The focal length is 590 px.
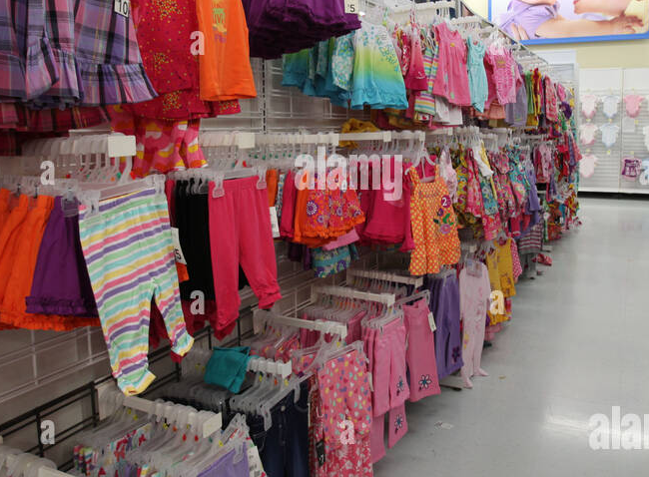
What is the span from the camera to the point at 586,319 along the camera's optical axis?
19.2ft

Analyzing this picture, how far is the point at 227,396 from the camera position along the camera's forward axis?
95.5 inches

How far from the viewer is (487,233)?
4.63 meters

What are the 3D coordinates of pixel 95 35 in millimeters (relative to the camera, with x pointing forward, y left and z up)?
(1649, 630, 563)

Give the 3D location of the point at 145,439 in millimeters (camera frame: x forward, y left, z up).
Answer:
(2149, 629, -709)

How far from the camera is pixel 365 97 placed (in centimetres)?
323

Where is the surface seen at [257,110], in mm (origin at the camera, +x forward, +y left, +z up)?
(3228, 361, 702)

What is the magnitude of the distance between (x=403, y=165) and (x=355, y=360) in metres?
1.32

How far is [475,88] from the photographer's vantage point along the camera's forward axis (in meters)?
4.48

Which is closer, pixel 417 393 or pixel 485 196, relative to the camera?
pixel 417 393

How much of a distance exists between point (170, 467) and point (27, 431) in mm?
584

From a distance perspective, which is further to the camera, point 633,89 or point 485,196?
point 633,89

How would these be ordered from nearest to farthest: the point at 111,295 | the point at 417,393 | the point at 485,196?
the point at 111,295 < the point at 417,393 < the point at 485,196

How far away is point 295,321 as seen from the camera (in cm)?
309

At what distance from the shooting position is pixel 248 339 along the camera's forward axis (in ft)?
10.7

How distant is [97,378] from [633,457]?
2.99 meters

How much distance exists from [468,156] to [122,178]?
3287mm

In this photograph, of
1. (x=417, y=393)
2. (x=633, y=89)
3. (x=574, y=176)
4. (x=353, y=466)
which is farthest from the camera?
(x=633, y=89)

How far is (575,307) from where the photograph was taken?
6238 millimetres

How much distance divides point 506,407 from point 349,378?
182cm

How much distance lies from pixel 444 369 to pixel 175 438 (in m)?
2.42

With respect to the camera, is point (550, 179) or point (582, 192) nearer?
point (550, 179)

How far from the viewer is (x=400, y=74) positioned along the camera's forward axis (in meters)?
3.48
